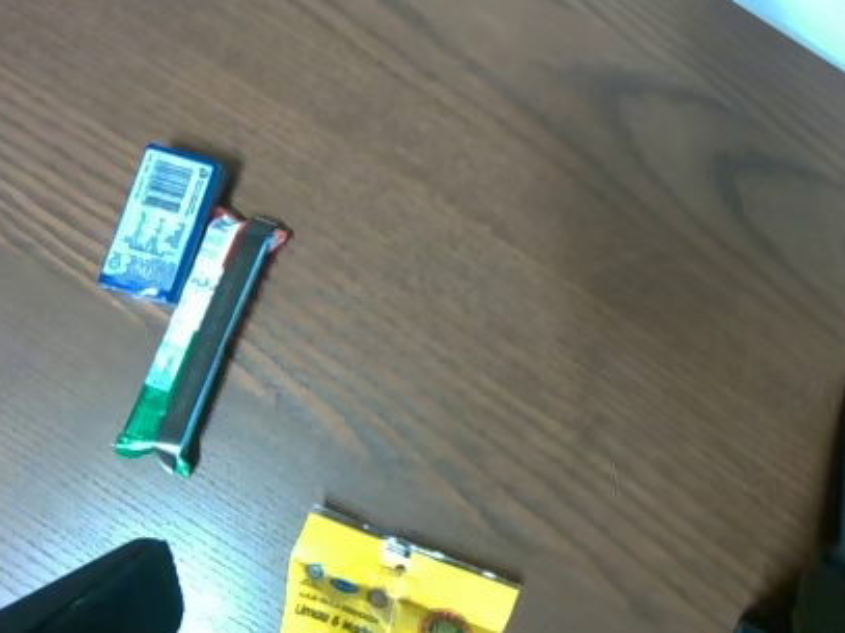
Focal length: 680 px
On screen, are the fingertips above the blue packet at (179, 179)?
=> Nope.
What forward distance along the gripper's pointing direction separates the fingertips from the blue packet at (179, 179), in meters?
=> 0.272
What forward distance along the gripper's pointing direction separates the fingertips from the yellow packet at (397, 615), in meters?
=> 0.167
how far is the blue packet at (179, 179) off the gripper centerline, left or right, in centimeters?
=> 15.5 to the left
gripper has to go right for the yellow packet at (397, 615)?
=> Nope.
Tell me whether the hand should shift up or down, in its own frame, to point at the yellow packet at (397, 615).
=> down
